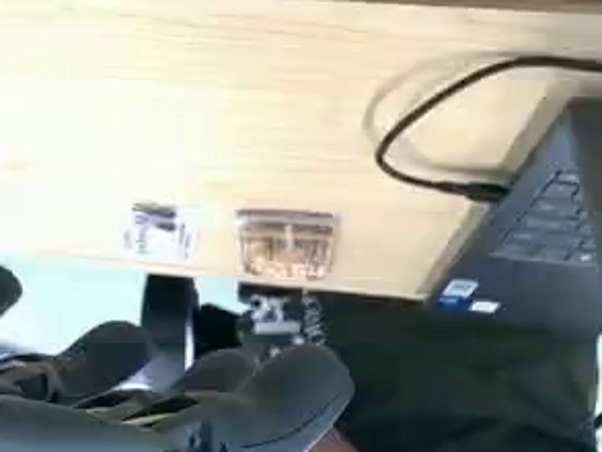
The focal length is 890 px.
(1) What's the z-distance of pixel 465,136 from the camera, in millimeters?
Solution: About 472 mm
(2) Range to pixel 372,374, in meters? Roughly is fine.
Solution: About 0.92 m
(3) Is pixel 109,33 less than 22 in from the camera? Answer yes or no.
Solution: Yes
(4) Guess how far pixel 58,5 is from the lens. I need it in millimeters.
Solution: About 377 mm
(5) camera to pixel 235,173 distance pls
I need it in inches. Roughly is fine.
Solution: About 20 in
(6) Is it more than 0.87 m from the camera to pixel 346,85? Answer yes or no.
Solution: No
